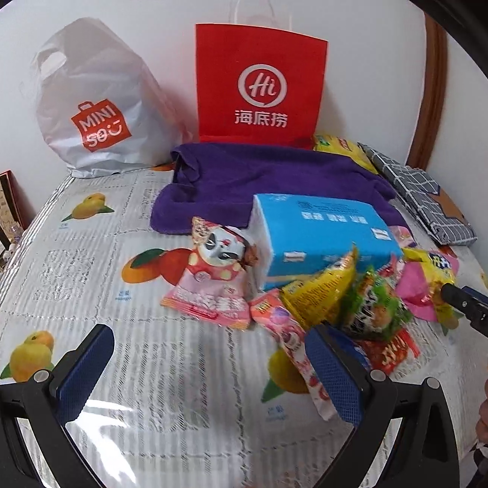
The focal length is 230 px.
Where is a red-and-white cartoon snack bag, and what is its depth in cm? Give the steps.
Pixel: (210, 288)
Opposite edges: (202, 319), (234, 228)
Apparent size = √((234 − 202)² + (319 − 228)²) = 96 px
Real size ≈ 8.0 cm
Distance = focal length × real size ÷ apparent size = 230 × 8.0 ÷ 96 = 19.2 cm
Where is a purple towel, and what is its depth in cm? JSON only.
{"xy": [217, 180], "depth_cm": 34.8}
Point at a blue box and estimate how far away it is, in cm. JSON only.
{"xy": [300, 234], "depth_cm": 18.5}
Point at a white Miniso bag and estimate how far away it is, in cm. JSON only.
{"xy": [104, 114], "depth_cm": 29.1}
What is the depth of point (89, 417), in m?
0.131
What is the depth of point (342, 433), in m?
0.119
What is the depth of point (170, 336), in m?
0.186
